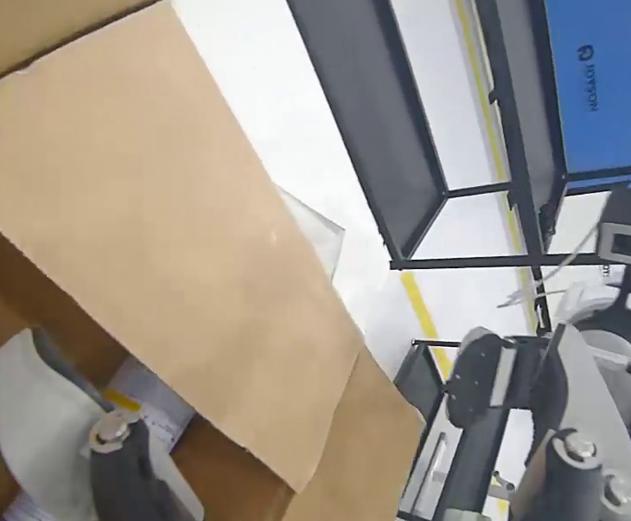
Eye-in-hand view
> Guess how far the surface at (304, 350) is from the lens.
about 246 millimeters
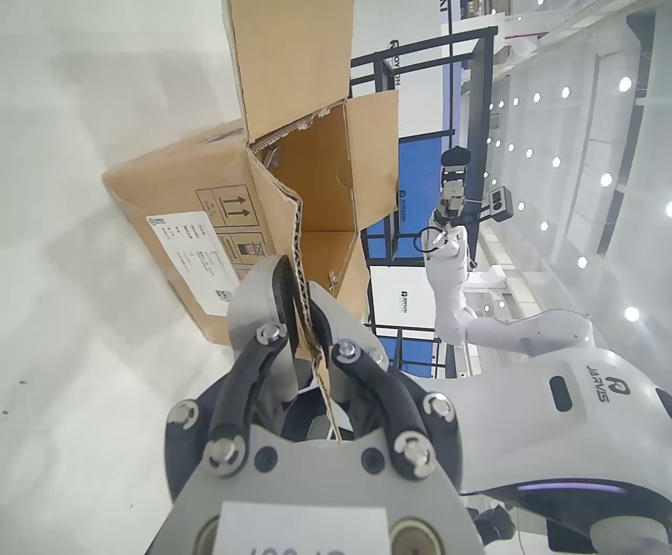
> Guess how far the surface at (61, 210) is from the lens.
about 192 millimeters
